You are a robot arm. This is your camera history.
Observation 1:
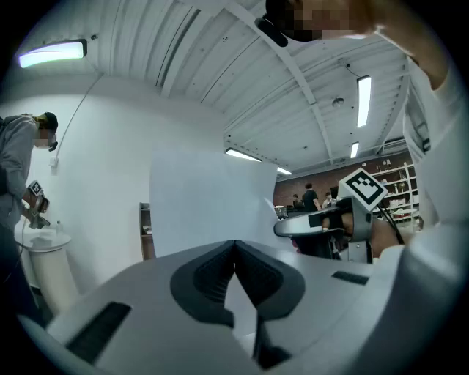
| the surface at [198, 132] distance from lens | 1.39 meters. |
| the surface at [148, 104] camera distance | 0.96 meters. |
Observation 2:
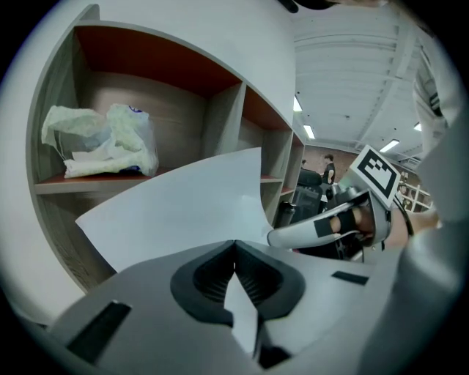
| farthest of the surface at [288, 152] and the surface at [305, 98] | The surface at [305, 98]. |
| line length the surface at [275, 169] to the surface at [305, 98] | 2.90 meters. |
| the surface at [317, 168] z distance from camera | 4.10 meters. |
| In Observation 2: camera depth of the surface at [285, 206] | 0.55 meters. |
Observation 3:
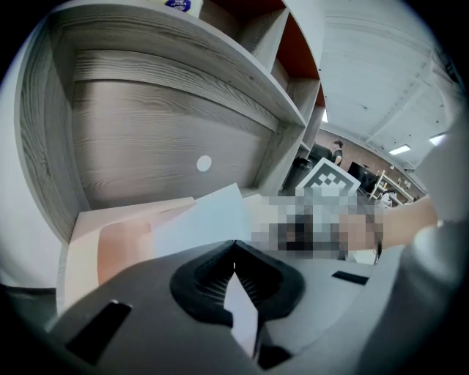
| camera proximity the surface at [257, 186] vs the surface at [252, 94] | The surface at [252, 94]. |
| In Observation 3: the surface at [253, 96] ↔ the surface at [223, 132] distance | 0.13 meters. |
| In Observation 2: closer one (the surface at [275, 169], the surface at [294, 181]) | The surface at [275, 169]. |
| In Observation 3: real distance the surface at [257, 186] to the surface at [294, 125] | 0.32 meters. |
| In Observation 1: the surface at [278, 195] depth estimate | 5.42 meters. |
